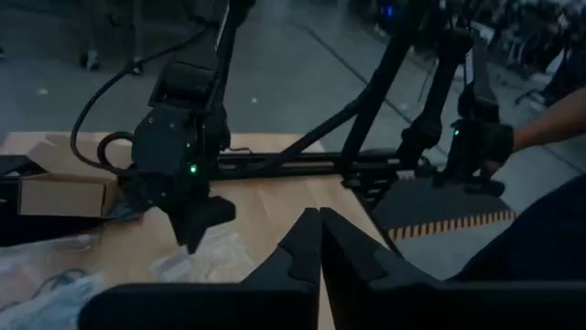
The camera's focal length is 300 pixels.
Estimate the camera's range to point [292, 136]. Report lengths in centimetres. 88.4 cm
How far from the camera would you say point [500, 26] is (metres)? 4.842 m
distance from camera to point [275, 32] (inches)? 167.4 in
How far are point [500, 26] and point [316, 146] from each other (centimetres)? 565.3 cm
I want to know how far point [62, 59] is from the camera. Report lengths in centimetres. 230.4 cm
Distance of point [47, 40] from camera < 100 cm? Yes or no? no
